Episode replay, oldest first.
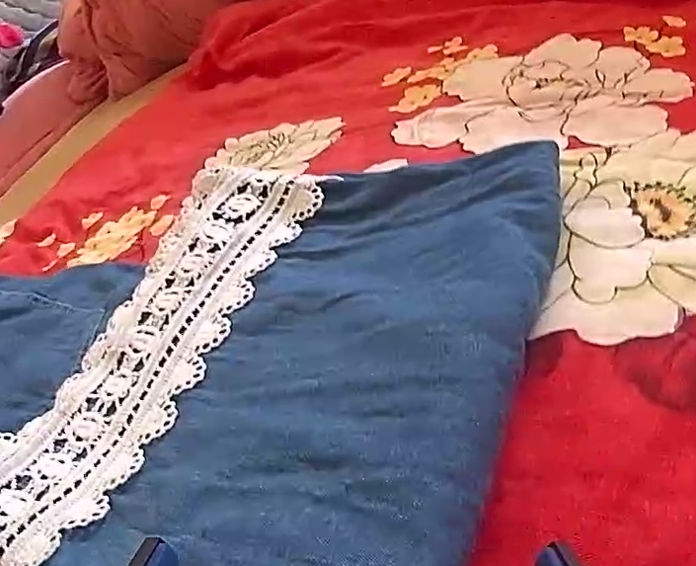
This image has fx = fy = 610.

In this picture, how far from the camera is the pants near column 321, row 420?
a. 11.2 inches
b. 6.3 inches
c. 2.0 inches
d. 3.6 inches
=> b
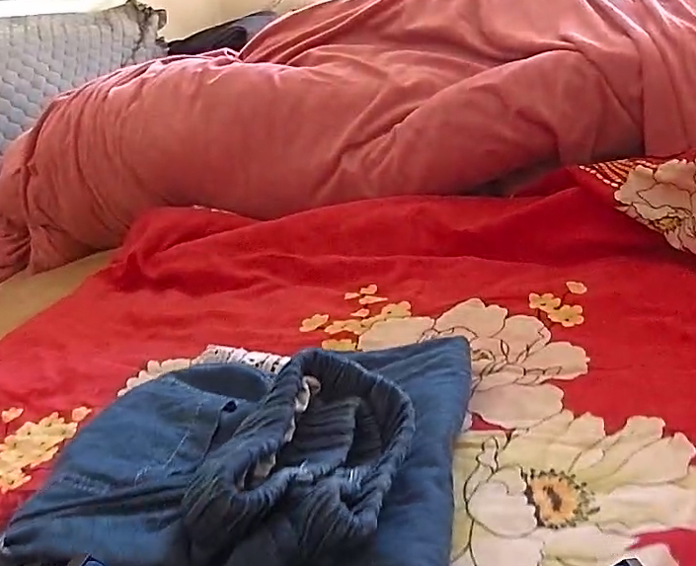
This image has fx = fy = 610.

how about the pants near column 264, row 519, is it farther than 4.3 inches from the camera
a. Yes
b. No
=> a
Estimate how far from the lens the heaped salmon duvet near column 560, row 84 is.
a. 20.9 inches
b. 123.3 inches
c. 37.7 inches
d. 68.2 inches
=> a
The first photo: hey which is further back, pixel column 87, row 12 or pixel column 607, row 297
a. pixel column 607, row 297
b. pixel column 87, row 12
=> b
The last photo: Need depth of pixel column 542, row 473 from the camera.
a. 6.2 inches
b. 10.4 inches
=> b
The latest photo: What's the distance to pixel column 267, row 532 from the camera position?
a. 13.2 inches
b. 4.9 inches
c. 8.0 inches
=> c
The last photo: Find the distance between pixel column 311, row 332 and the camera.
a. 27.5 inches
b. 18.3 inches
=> b
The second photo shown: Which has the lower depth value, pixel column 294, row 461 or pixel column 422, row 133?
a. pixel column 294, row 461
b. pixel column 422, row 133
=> a
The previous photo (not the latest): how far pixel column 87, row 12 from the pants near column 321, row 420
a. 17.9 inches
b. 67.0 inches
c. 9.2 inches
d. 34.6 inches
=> d
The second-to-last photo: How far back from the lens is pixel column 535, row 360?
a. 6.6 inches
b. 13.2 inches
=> a
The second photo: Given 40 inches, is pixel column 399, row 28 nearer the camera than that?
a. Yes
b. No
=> a
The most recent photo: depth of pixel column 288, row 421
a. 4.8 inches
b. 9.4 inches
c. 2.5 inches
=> b
